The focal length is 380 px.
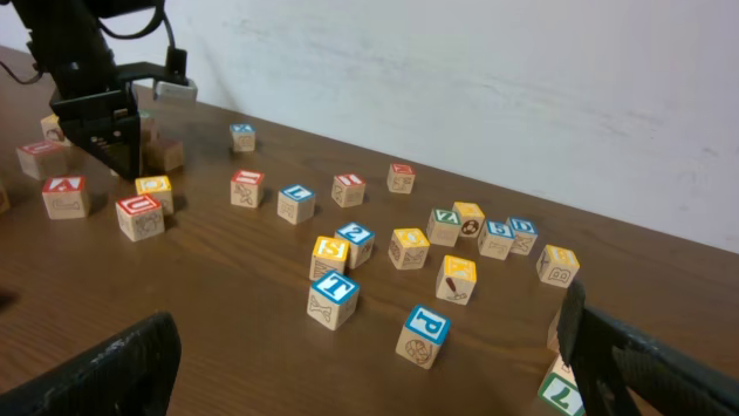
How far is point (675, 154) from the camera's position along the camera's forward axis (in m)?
0.526

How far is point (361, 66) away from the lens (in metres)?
0.583

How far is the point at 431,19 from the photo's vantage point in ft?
1.735

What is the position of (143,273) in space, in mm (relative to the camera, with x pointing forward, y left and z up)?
(320, 192, -56)

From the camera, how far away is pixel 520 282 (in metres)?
0.408

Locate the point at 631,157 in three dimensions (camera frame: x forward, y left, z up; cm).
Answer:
(54.3, -37.7, 7.2)

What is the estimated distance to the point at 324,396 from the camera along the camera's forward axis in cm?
25.9

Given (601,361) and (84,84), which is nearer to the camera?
(601,361)

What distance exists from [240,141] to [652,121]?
570 mm

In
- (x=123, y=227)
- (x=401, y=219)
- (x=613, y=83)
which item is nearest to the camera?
(x=123, y=227)

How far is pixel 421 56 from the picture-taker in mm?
555

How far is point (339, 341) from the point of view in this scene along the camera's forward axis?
0.300m

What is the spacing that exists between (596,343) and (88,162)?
1.785 feet

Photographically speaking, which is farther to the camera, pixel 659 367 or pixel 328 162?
pixel 328 162

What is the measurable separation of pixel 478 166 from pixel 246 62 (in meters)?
0.420

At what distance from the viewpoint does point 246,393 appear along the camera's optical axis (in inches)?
9.87

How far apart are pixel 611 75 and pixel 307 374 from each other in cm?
52.5

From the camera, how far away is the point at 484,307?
1.197 ft

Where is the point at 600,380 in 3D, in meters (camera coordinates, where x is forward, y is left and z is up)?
(0.081, -0.049, -0.037)

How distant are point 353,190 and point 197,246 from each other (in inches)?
7.31

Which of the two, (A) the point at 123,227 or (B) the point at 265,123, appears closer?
(A) the point at 123,227

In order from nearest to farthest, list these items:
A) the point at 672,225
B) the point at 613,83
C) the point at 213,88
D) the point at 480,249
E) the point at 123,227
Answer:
the point at 123,227
the point at 480,249
the point at 613,83
the point at 672,225
the point at 213,88

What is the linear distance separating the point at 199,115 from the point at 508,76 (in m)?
0.493
